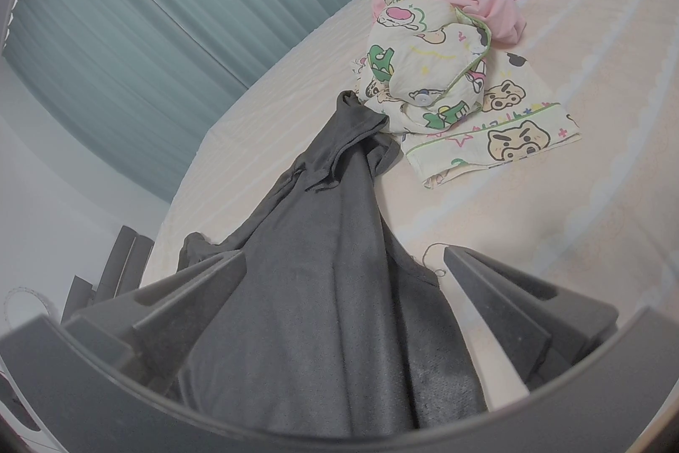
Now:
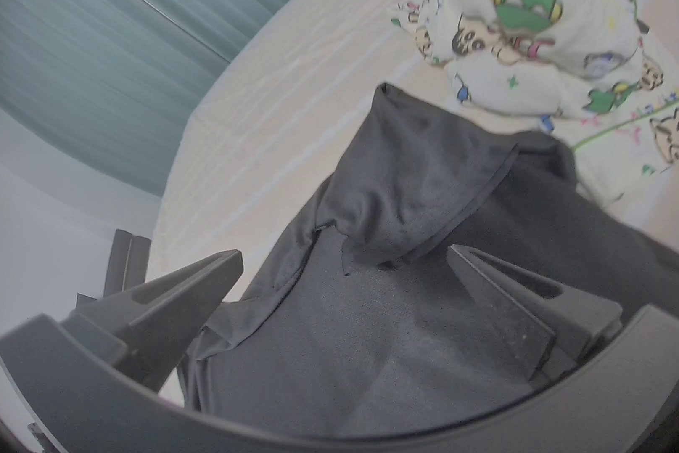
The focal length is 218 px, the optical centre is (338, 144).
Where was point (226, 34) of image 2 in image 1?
[247, 63]
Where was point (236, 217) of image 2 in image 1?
[232, 201]
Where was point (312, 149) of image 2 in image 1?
[287, 156]
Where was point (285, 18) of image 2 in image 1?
[295, 57]
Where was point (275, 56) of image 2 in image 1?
[281, 89]
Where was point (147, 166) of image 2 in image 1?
[161, 172]
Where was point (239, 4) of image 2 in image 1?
[260, 38]
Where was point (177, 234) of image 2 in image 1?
[184, 221]
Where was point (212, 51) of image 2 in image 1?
[233, 76]
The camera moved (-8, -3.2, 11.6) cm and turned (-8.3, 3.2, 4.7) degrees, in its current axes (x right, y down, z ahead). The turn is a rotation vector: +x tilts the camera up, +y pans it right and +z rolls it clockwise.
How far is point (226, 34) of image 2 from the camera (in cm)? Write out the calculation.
Match in image 1: (247, 63)
Lens distortion: too large to triangulate
Depth ≈ 118.9 cm
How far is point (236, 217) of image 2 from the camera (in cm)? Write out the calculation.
Match in image 1: (232, 201)
Lens distortion: too large to triangulate
Depth ≈ 29.3 cm
